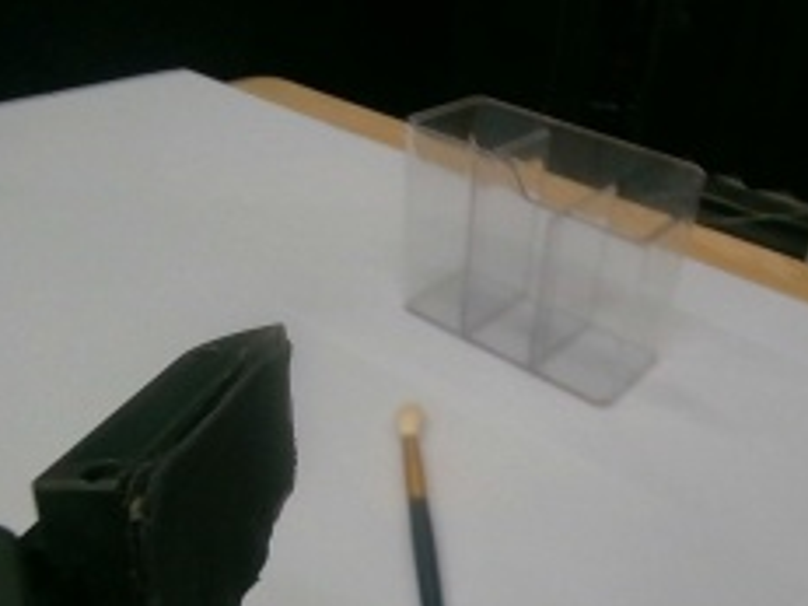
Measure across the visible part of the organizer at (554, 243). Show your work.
Real size ≈ 11.4 cm
Edge pixels: (497, 351), (569, 124)
Size in the image = √((569 − 497)² + (351 − 124)²) = 238 px
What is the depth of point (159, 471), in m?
0.065
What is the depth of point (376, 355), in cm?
36.6
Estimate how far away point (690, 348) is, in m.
0.400
